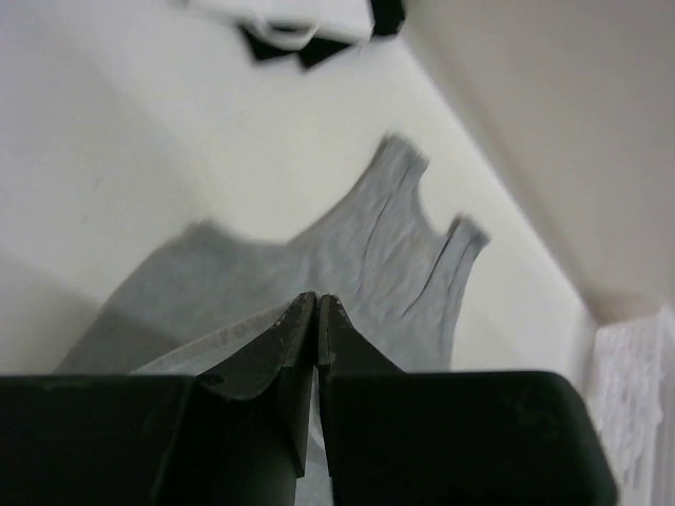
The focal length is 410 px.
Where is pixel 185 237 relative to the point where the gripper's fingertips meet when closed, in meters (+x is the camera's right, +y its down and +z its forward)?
(-0.096, -0.031, 0.137)

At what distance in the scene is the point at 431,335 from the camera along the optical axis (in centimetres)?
44.6

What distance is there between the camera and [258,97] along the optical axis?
33.4cm

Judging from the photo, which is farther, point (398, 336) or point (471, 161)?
point (471, 161)

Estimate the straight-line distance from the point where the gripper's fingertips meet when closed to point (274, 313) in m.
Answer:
0.17

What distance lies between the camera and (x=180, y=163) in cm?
28.9

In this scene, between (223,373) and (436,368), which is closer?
(223,373)

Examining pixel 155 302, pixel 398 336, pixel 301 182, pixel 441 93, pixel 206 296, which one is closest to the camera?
pixel 155 302

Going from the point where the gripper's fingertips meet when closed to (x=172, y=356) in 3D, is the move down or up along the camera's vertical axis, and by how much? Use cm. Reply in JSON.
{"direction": "down", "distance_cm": 4.9}

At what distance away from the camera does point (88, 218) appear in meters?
0.25

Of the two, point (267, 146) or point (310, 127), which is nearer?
point (267, 146)

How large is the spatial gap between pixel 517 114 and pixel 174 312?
0.46m

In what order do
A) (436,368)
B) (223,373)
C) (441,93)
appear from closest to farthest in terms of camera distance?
(223,373), (436,368), (441,93)

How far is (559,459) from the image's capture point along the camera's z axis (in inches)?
1.17

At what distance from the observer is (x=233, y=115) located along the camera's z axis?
1.044 ft

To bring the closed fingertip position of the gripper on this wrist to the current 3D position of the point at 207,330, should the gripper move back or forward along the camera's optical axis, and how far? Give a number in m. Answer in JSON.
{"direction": "forward", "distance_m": 0.142}

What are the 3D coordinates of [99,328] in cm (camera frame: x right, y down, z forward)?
(-14.0, 4.2, 24.9)

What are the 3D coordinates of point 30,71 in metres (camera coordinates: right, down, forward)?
(-0.175, -0.110, 0.238)

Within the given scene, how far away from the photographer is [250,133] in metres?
0.33

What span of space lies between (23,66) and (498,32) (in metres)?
0.43

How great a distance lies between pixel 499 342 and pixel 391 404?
21.61 inches

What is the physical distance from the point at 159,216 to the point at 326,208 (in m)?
0.14

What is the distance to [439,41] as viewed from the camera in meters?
0.48

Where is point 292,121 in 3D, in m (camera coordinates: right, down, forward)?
(-0.032, -0.118, 0.353)

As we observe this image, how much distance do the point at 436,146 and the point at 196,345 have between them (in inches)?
13.73

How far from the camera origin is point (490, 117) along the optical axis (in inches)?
20.71

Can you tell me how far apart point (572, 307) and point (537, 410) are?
2.488 feet
